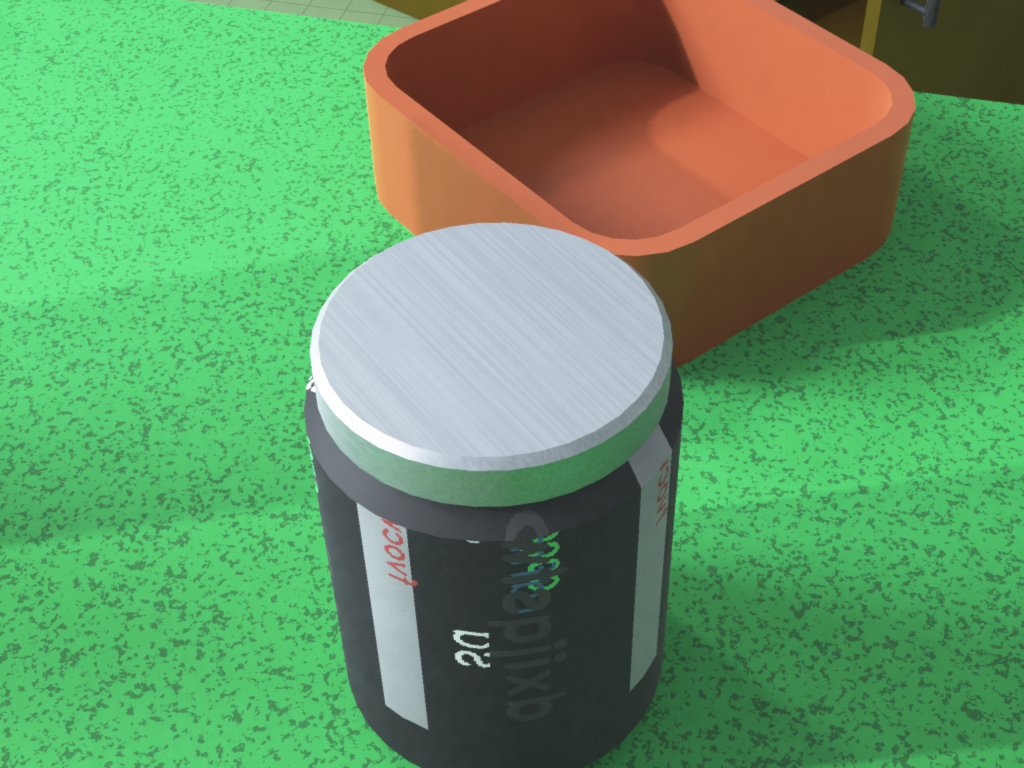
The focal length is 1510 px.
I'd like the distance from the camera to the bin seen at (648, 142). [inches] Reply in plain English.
In this image, the depth of the bin seen at (648, 142) is roughly 23.0 inches.

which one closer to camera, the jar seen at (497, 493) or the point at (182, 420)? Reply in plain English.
Between the jar seen at (497, 493) and the point at (182, 420), the one closer to the camera is the jar seen at (497, 493).

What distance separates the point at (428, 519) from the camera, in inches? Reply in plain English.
The point at (428, 519) lies at roughly 12.5 inches from the camera.

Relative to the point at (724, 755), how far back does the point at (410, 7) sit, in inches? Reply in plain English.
Along the optical axis, the point at (410, 7) is offset behind the point at (724, 755) by 55.2 inches.

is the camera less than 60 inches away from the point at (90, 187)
yep

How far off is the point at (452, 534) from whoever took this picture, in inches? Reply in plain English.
In camera coordinates, the point at (452, 534) has a depth of 12.4 inches.

